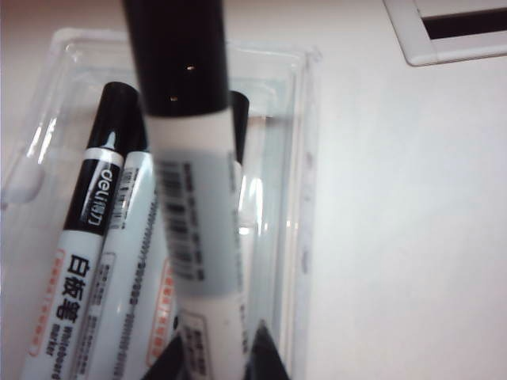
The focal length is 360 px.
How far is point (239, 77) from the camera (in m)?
0.166
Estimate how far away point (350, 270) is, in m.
0.135
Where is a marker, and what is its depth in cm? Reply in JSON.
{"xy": [53, 344], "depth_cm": 11.0}
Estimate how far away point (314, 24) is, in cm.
17.7
